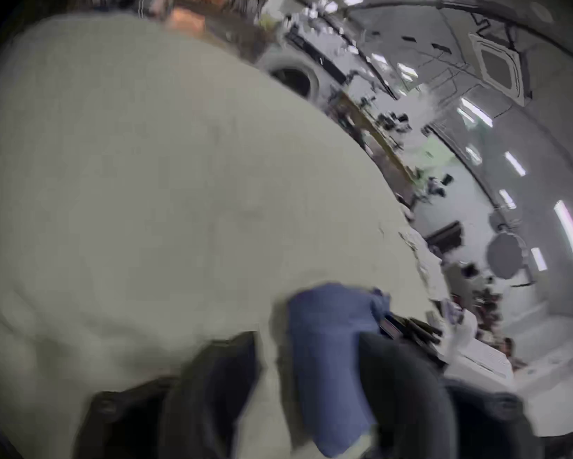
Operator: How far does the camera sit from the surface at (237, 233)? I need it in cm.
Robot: 18.2 centimetres.
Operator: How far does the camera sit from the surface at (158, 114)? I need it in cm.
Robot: 18.1 centimetres.
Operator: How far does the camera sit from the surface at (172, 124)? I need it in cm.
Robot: 19.0 centimetres.
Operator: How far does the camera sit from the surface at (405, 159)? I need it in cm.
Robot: 458.5 centimetres.
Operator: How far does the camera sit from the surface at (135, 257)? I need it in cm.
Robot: 11.0 centimetres.
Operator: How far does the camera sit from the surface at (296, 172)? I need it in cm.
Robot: 32.6 centimetres.
